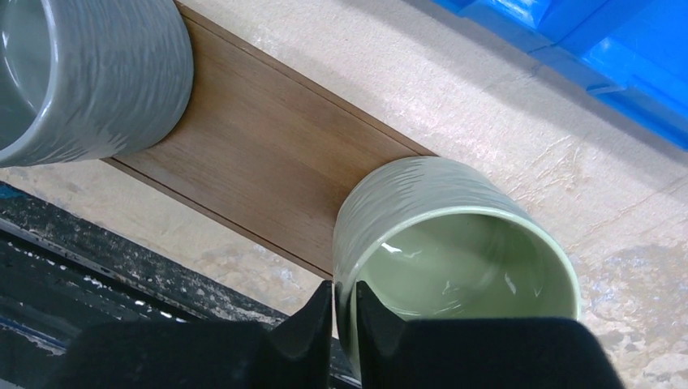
Camera-to-wooden board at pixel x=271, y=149 range? Answer: 204 mm
Camera-to-blue bin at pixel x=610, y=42 range? Answer: 157 mm
gripper to the blue bin: go left or go right? Answer: right
